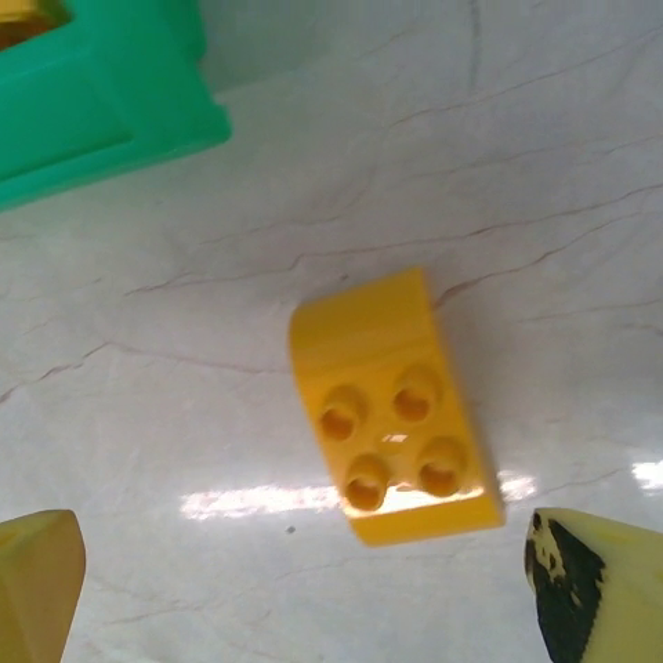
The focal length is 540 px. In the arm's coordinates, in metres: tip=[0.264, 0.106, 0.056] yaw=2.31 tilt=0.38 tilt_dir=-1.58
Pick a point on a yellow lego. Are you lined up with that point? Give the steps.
Yellow lego: at (397, 406)
Spot straight below the gripper: (337, 471)
Error right in the picture ~ 0.012 m
Error up in the picture ~ 0.016 m
Picture right, in the arm's axes = (cos(yaw), sin(yaw)) = (cos(2.31), sin(2.31)) = (-0.674, 0.739)
Picture up, in the arm's axes = (-sin(yaw), cos(yaw)) = (-0.739, -0.674)
Move = error right * picture right + error up * picture up = 0.012 * (-0.674, 0.739) + 0.016 * (-0.739, -0.674) = (-0.020, -0.002) m
New position = tip + move = (0.264, 0.106) + (-0.020, -0.002) = (0.244, 0.104) m
Length of the move = sqrt((-0.020)**2 + (-0.002)**2) = 0.02010 m
Lined up (within 0.02 m)? 0.02010 >= 0.02, so no
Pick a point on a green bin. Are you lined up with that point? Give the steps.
Green bin: at (40, 112)
Spot straight below the gripper: (337, 471)
Error right in the picture ~ -0.051 m
Error up in the picture ~ 0.073 m
Picture right, in the arm's axes = (cos(yaw), sin(yaw)) = (cos(2.31), sin(2.31)) = (-0.674, 0.739)
Picture up, in the arm's axes = (-sin(yaw), cos(yaw)) = (-0.739, -0.674)
Move = error right * picture right + error up * picture up = -0.051 * (-0.674, 0.739) + 0.073 * (-0.739, -0.674) = (-0.020, -0.087) m
New position = tip + move = (0.264, 0.106) + (-0.020, -0.087) = (0.244, 0.019) m
Length of the move = sqrt((-0.020)**2 + (-0.087)**2) = 0.089 m
Lined up (within 0.02 m)? 0.089 >= 0.02, so no
